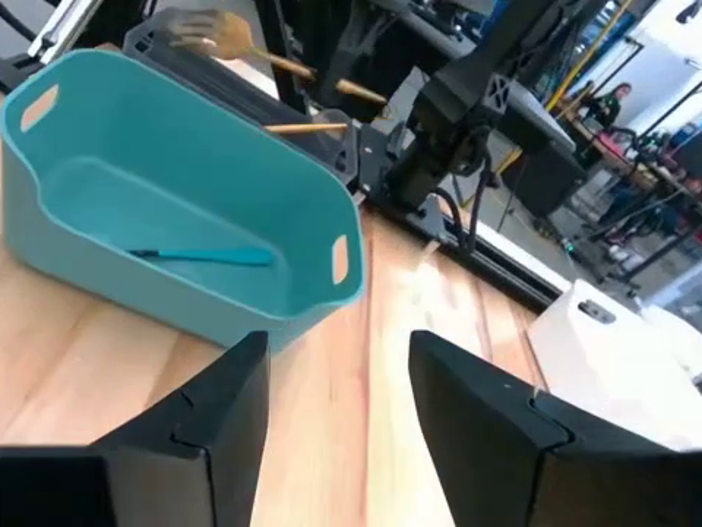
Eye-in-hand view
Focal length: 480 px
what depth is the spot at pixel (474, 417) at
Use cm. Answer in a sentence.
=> The camera sees the spot at pixel (474, 417) at a depth of 7.9 centimeters.
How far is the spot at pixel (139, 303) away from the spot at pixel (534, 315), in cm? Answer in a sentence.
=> The spot at pixel (534, 315) lies at a distance from the spot at pixel (139, 303) of about 51.9 centimeters.
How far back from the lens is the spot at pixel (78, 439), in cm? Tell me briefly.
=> The spot at pixel (78, 439) sits 19.9 centimeters from the camera.
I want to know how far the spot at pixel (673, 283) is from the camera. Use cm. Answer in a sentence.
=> In camera coordinates, the spot at pixel (673, 283) has a depth of 427.0 centimeters.
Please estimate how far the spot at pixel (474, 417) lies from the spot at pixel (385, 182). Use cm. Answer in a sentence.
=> The spot at pixel (385, 182) lies at a distance from the spot at pixel (474, 417) of about 49.9 centimeters.
